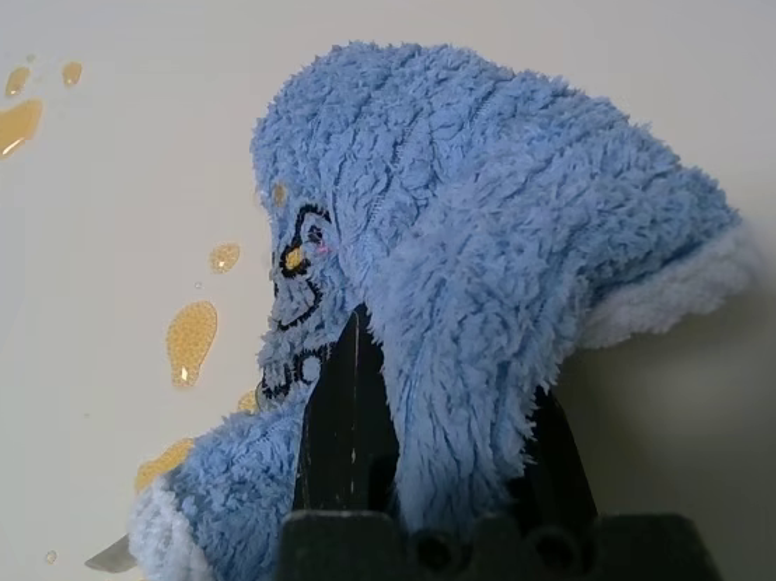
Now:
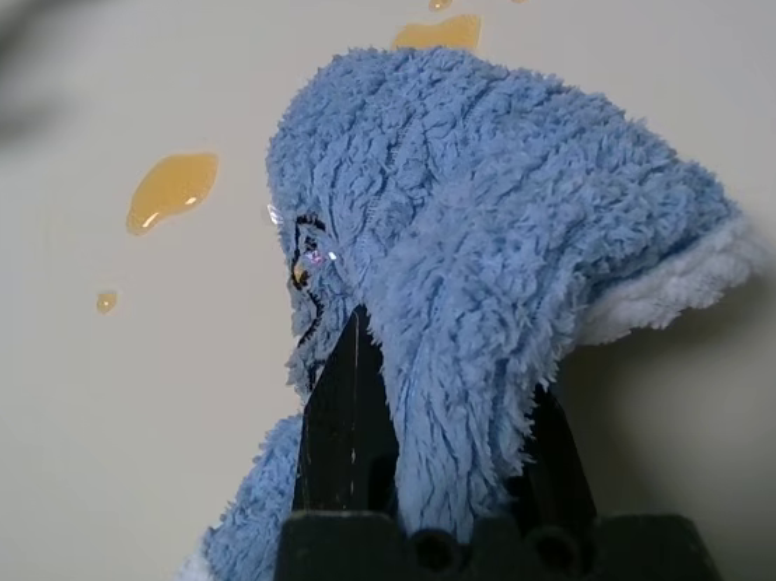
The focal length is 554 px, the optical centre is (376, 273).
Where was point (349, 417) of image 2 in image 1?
on the gripper
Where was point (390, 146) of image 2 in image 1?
moved
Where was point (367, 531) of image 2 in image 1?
on the gripper
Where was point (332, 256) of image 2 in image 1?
moved
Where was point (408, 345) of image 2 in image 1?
moved
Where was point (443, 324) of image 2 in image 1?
moved
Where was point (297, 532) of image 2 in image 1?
on the gripper
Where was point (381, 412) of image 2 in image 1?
on the gripper
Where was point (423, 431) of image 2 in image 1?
moved
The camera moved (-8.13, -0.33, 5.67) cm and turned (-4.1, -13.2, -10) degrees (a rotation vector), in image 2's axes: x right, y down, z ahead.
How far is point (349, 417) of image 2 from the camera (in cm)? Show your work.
In image 1: it moves with the camera, so can't triangulate
Estimated depth ≈ 8.3 cm
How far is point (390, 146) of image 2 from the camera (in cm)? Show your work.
In image 1: it moved, so can't triangulate
Estimated depth ≈ 10.5 cm
